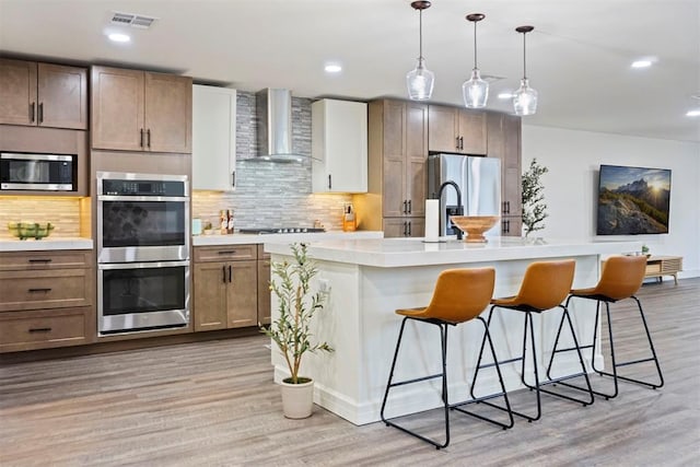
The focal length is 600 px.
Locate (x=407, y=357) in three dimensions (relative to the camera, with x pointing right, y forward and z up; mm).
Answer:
(331, 3463, -713)

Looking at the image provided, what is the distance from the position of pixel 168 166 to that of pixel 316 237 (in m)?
1.63

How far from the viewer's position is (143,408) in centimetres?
363

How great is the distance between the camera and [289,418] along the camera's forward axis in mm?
3393

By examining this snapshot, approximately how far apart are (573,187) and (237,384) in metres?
7.05

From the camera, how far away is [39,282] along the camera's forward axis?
484 centimetres

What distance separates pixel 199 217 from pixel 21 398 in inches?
107

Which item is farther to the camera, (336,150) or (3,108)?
(336,150)

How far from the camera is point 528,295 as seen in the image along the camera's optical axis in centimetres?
339

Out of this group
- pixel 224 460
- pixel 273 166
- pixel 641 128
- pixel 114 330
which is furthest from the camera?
pixel 641 128

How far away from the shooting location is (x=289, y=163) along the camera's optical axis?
6.71 meters

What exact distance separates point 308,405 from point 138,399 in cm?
118

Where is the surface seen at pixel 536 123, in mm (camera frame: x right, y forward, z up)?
(2701, 8688, 1600)

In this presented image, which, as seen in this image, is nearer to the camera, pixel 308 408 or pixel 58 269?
pixel 308 408

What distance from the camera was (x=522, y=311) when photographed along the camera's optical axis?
354 centimetres

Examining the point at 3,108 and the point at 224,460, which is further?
the point at 3,108

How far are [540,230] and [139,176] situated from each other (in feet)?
19.8

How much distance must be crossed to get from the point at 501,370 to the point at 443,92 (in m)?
3.47

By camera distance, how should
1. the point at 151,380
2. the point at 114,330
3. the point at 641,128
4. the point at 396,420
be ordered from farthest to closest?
the point at 641,128 > the point at 114,330 > the point at 151,380 > the point at 396,420

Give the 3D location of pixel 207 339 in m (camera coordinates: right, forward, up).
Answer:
(-1.35, 5.69, -1.01)

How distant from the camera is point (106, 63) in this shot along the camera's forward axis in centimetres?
519

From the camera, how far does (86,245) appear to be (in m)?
5.02

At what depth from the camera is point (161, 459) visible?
2846 mm
